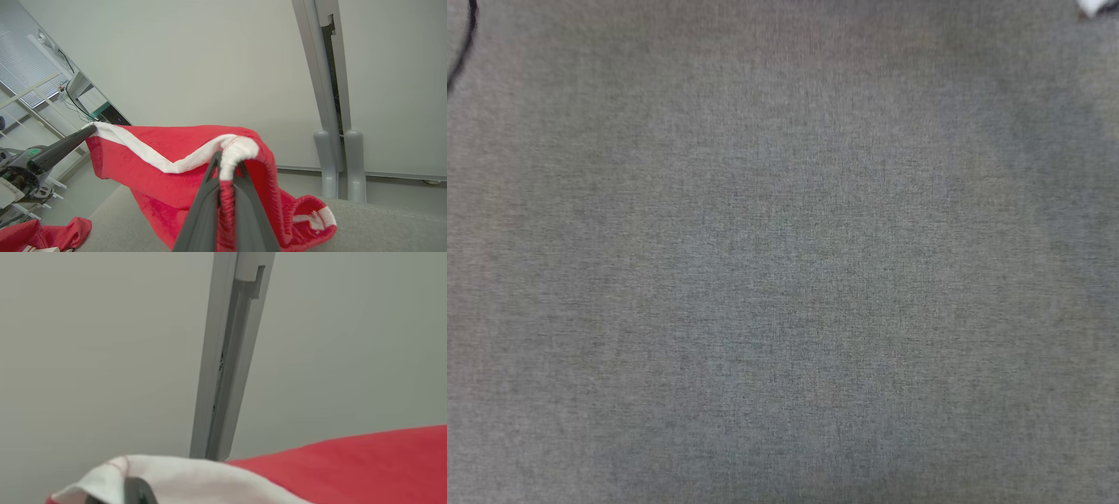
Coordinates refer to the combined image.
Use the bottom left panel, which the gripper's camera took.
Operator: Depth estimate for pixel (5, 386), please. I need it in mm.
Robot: about 358 millimetres
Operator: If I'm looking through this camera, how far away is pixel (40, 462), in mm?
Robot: about 412 millimetres
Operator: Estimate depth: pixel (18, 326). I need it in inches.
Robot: about 13.5 inches
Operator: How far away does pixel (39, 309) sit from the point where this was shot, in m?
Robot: about 0.346 metres
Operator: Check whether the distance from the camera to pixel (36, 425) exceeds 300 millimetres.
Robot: yes
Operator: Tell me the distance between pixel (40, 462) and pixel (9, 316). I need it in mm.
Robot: about 161 millimetres
